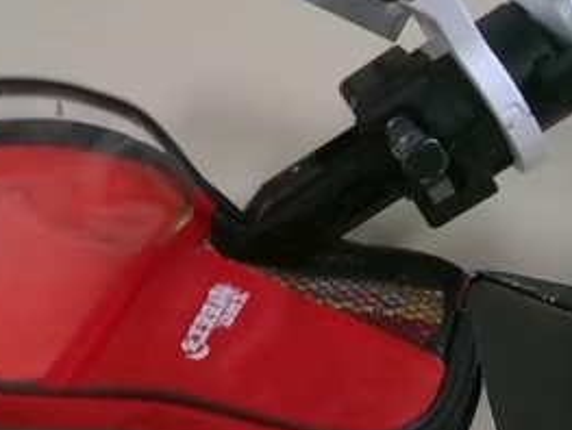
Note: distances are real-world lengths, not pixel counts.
Operator: Report the point-to-point distance between the spot at pixel (3, 235) and the spot at pixel (431, 209).
Robot: roughly 175 mm
Operator: Checking: how far is the table tennis paddle at (14, 222) from my camera right now?
Robot: roughly 361 mm
Operator: What's the depth to the spot at pixel (431, 209)?
Robot: roughly 321 mm
Operator: How much extra depth does the spot at pixel (479, 55) have over the spot at pixel (486, 285)?
Robot: roughly 194 mm
